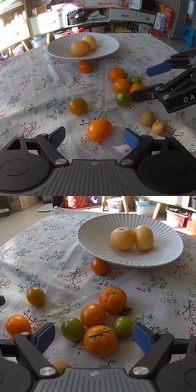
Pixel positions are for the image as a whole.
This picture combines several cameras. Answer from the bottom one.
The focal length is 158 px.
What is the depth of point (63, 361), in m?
0.160
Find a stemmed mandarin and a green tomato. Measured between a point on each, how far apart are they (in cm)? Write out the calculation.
Stemmed mandarin: pixel (100, 340), depth ≈ 16.5 cm
Green tomato: pixel (72, 328), depth ≈ 18.5 cm
Offset in the image plane ≈ 3.3 cm
Depth offset = 18.5 - 16.5 = 2.0 cm
Straight-line distance = √(offset in the image plane² + depth offset²) = √(3.3² + 2.0²) = 3.9 cm
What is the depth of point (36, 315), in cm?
22.1
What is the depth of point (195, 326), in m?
0.187
